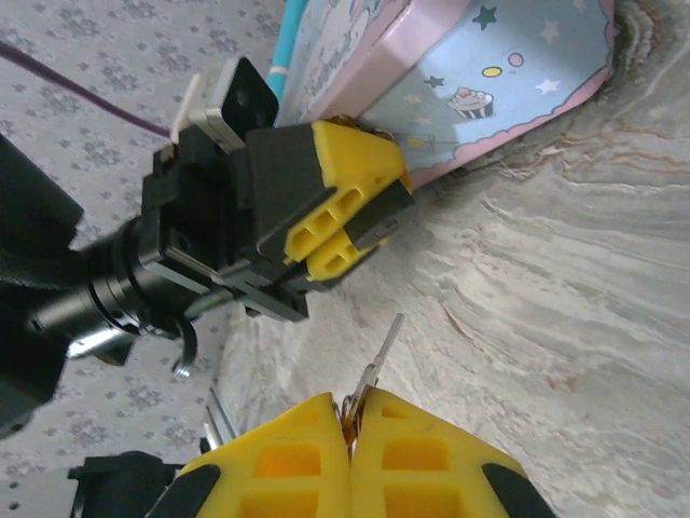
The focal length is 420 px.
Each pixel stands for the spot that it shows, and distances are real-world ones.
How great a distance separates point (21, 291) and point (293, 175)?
14.6cm

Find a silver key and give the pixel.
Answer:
[383, 350]

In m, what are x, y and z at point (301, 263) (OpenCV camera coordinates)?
(-0.021, 0.002, 0.192)

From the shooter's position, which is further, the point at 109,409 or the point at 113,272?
the point at 109,409

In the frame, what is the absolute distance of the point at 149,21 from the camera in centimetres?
63.8

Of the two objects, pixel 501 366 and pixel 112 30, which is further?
pixel 112 30

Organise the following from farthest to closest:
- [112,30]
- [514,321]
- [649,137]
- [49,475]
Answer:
[112,30] → [49,475] → [514,321] → [649,137]

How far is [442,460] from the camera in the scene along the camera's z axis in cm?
6.8

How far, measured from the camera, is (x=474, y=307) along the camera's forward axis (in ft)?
0.632

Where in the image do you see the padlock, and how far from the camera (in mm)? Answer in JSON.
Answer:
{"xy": [380, 223], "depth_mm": 177}

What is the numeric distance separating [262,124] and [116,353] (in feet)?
0.488

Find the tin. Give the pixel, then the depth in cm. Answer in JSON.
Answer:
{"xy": [507, 65], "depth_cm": 13.8}

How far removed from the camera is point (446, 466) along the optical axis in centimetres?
6.6

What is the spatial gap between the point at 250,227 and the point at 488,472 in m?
0.135

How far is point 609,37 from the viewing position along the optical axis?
5.43 inches

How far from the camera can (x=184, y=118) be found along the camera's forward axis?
0.721 ft

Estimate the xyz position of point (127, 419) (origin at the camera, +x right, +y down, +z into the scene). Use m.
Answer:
(-0.332, 0.242, 0.633)

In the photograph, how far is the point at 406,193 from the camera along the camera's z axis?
0.177 meters

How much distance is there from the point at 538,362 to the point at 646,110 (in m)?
0.094

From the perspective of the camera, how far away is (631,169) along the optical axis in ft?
0.459
